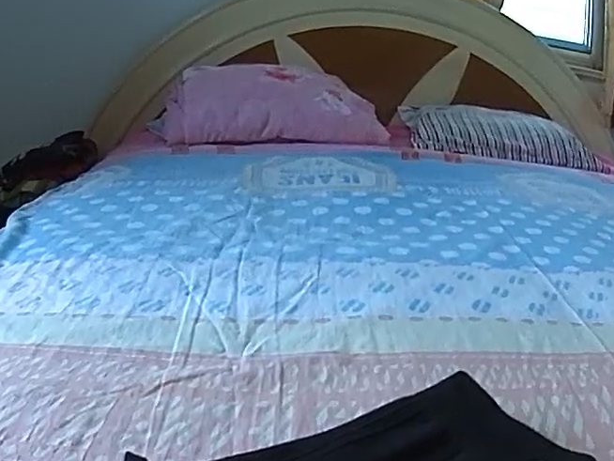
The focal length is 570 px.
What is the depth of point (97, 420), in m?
0.417
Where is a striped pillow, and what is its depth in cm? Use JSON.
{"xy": [454, 130], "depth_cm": 157.7}
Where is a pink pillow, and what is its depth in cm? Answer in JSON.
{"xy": [236, 104], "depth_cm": 144.3}
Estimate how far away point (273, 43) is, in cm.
176.1
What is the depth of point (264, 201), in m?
0.993
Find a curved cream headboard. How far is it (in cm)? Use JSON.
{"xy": [403, 40], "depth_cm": 173.1}
